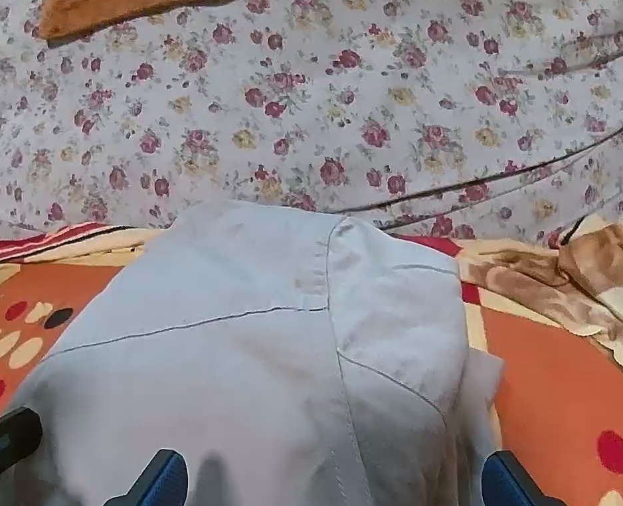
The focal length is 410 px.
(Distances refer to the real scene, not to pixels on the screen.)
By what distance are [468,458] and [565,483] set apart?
0.073 m

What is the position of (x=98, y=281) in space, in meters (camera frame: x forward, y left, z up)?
(0.384, 0.220, -0.020)

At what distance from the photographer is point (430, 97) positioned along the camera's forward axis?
1.390 ft

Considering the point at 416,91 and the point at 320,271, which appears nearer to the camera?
the point at 320,271

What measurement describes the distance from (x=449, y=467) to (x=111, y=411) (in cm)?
12.9

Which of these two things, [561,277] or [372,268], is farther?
[561,277]

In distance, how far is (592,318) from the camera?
280 mm

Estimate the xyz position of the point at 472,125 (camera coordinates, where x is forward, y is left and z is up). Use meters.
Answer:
(0.411, -0.171, 0.146)

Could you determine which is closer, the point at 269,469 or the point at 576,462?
the point at 269,469

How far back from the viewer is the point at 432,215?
0.418 metres

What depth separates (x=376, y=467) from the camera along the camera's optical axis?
0.106 m

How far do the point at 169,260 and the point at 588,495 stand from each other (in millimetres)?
263

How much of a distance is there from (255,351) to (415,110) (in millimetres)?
358

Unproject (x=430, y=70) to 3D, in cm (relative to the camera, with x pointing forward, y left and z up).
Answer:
(43.1, -13.2, 21.8)

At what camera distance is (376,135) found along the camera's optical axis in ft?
1.382

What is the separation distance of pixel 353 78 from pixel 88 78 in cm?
36.6

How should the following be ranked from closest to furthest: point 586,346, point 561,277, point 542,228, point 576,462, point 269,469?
point 269,469 → point 576,462 → point 586,346 → point 561,277 → point 542,228

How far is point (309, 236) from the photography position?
224 mm

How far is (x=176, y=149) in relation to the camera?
454 mm

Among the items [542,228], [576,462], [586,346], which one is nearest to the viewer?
[576,462]

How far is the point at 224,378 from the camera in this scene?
14.5cm

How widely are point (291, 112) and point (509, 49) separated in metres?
0.277

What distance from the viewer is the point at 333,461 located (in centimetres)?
10.8
